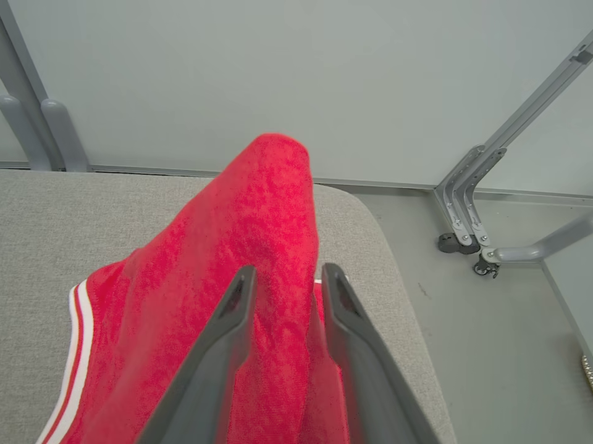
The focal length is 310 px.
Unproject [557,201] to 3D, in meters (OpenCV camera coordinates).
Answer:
(0.965, -0.076, 1.153)

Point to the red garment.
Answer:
(235, 216)

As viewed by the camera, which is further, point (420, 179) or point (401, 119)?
point (420, 179)

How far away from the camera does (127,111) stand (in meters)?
0.579

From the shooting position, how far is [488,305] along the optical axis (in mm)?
822

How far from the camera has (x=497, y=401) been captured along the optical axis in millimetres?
670

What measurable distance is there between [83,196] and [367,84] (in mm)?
534

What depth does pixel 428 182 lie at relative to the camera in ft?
3.012

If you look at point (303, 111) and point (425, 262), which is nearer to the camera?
point (303, 111)

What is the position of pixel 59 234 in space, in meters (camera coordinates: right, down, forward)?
(-0.214, 0.011, 0.263)

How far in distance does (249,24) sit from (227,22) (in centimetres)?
3.5

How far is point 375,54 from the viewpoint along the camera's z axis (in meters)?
0.576

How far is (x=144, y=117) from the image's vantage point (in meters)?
0.593

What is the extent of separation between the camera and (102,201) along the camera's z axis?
0.988 ft

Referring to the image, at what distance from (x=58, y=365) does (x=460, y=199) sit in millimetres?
1012

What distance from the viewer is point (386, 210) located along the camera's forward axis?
0.938m

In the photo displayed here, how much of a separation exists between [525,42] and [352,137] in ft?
1.189

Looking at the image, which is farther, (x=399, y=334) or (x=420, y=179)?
(x=420, y=179)
